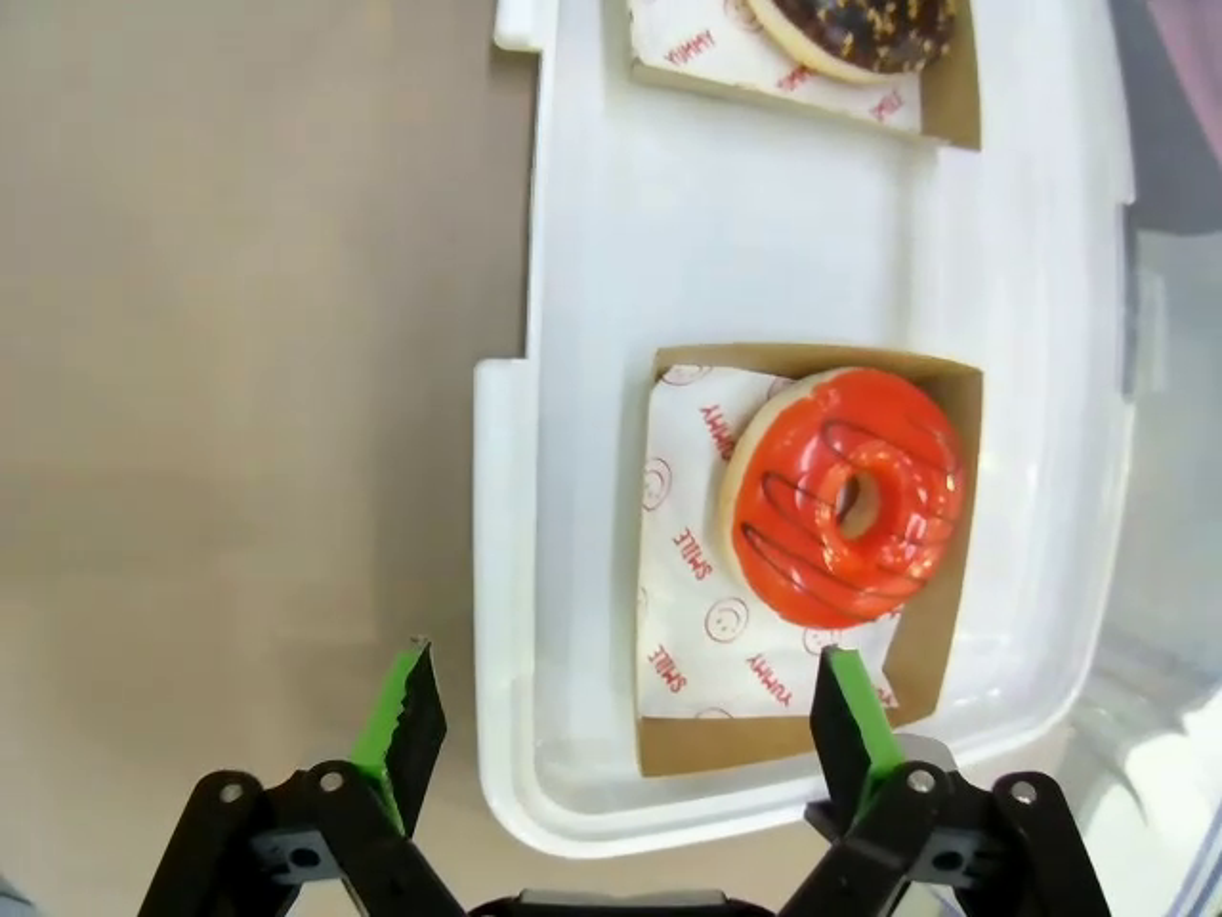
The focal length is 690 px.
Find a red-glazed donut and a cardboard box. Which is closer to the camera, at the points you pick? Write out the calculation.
Red-glazed donut: pixel (842, 428), depth ~ 21.6 cm
Cardboard box: pixel (673, 746), depth ~ 24.3 cm
Comparison: 21.6 < 24.3
Closer to the camera: red-glazed donut
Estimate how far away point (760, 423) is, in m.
0.221
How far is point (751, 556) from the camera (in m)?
0.222
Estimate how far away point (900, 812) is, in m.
0.080
